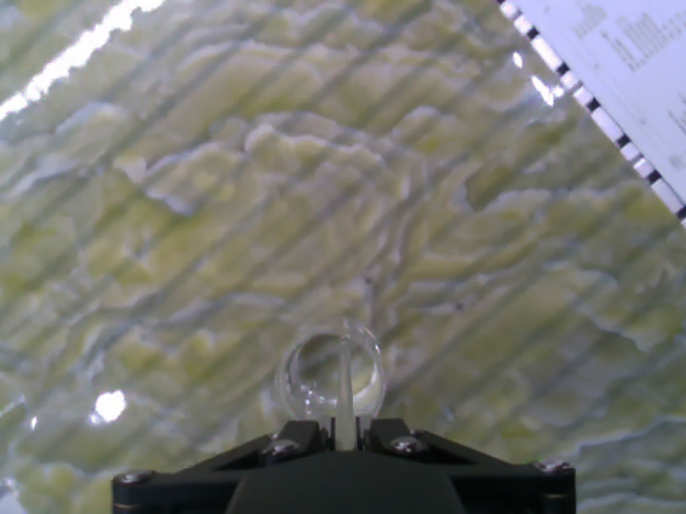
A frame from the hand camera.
How far into the scene is point (393,83), counting from the camera?
It's about 21.4 inches away.
How far into the scene is point (116,264), counting from the camera?
It's about 22.3 inches away.
How far into the scene is point (600,187), counting from the camera?
It's about 21.2 inches away.
How far into the scene is point (558,294), counting from the camera?
It's about 21.5 inches away.
